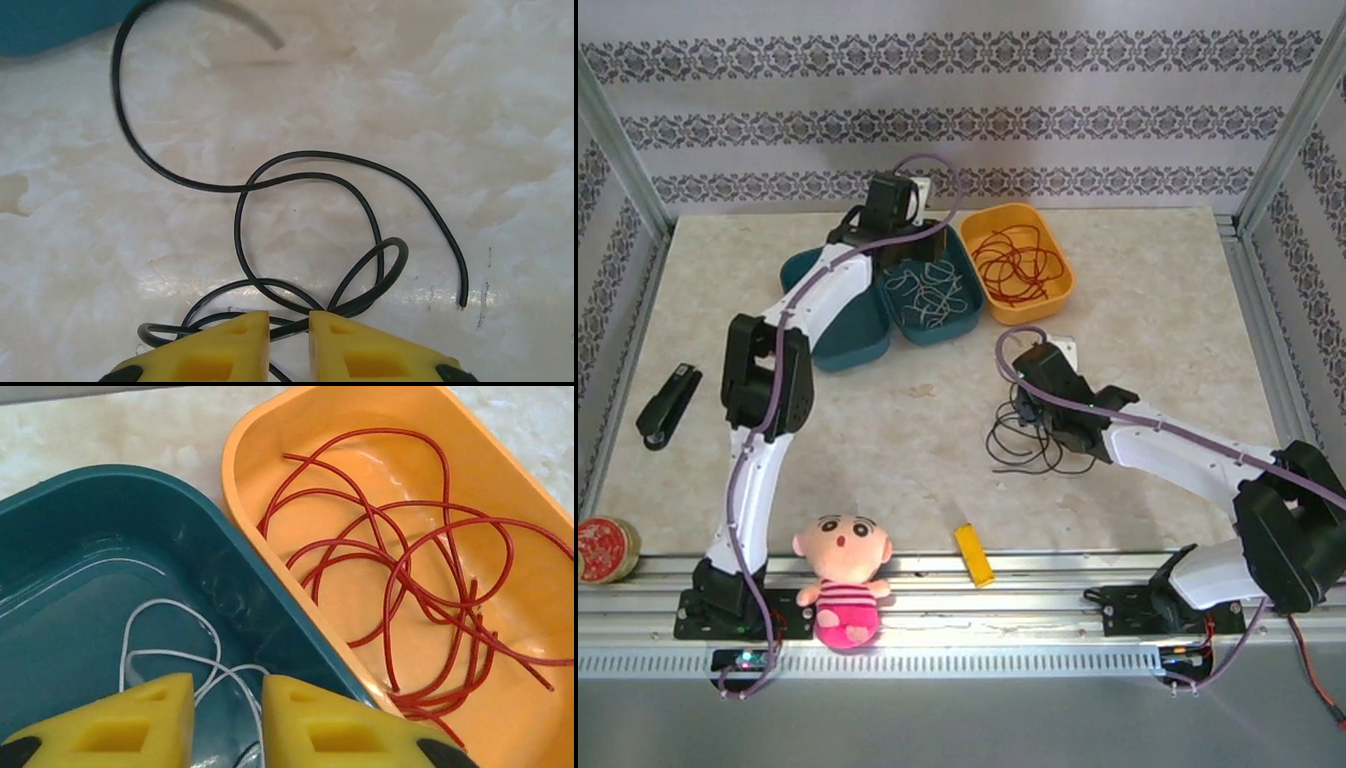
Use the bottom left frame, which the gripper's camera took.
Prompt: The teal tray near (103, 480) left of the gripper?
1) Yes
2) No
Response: 1

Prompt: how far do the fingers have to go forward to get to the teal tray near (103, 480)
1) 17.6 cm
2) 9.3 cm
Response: 2

